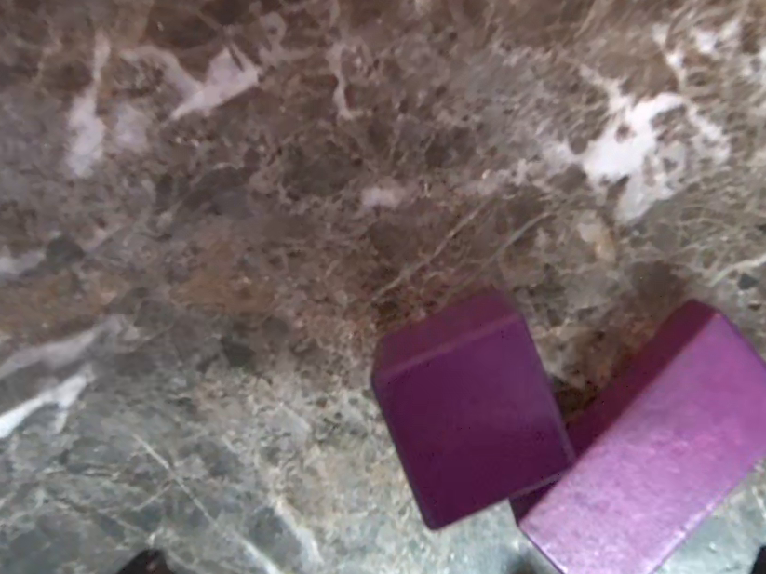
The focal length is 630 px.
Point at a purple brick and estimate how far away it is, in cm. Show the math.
Pixel: (463, 389)
Edges: (391, 439), (545, 374)
Size in the image = √((545 − 391)² + (439 − 374)²) = 167 px
Real size ≈ 2.9 cm
Depth = focal length × real size / size in the image = 630 × 2.9 / 167 = 10.9 cm
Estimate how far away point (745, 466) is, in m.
0.130
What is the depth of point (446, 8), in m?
0.137
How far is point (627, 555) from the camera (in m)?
0.129
